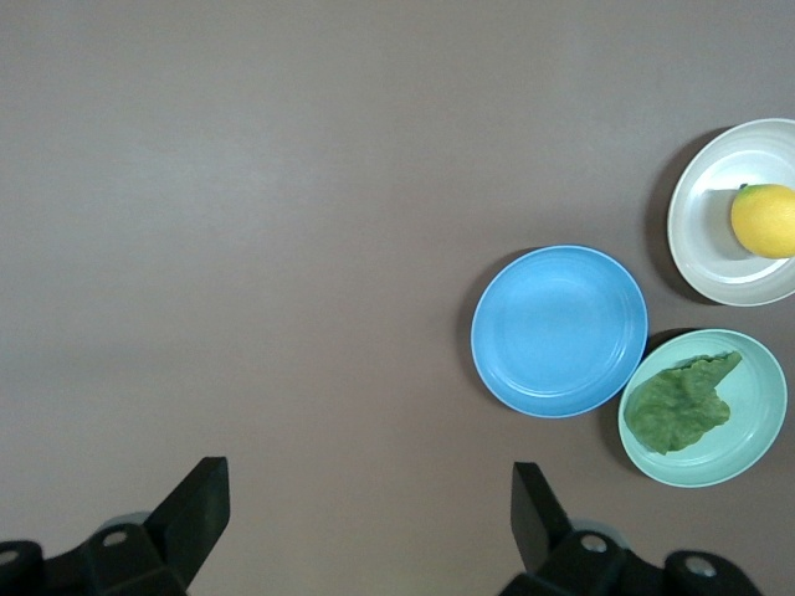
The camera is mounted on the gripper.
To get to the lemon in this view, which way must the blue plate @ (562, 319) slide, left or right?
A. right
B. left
A.

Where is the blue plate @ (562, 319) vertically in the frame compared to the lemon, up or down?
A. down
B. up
A.

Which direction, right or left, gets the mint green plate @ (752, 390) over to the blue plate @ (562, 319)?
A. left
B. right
A.

